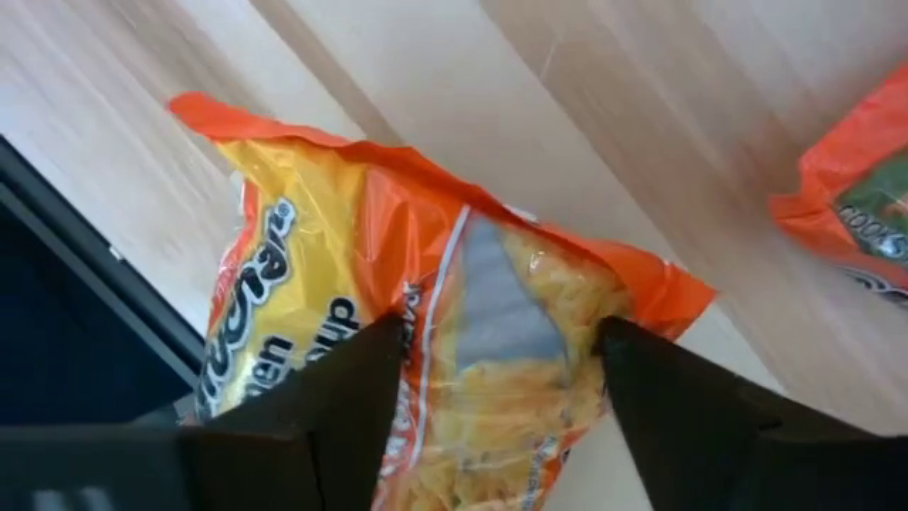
whats the distance to the packet @ (427, 341) from the gripper fingers
Answer in mm. No need to be exact.

22 millimeters, roughly.

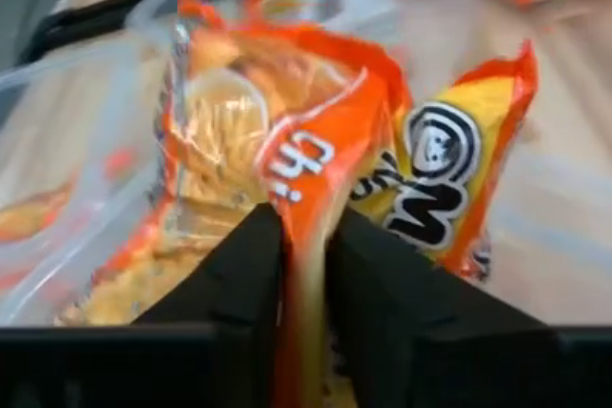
whats the distance to the orange packet @ (275, 122) from the gripper fingers
Answer in mm. No need to be exact.

24 millimeters, roughly.

